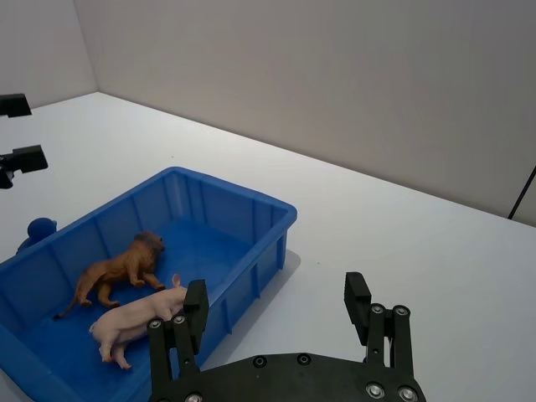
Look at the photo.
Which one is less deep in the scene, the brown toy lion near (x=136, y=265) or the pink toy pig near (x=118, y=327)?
The pink toy pig.

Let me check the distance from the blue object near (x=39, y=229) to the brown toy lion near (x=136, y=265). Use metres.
0.128 m.

